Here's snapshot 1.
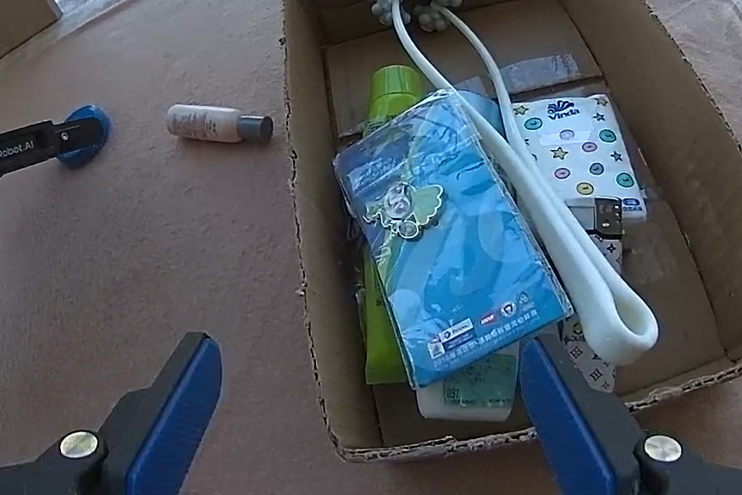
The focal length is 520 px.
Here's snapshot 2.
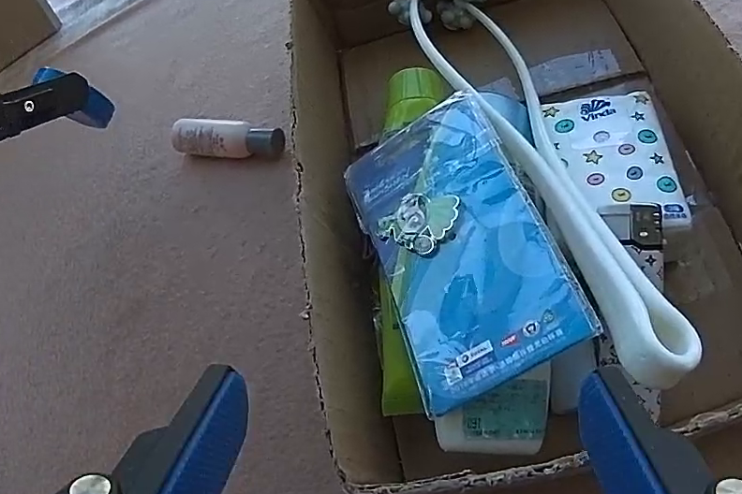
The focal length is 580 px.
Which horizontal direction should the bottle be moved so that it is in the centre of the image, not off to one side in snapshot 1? right
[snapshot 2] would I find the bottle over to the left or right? left
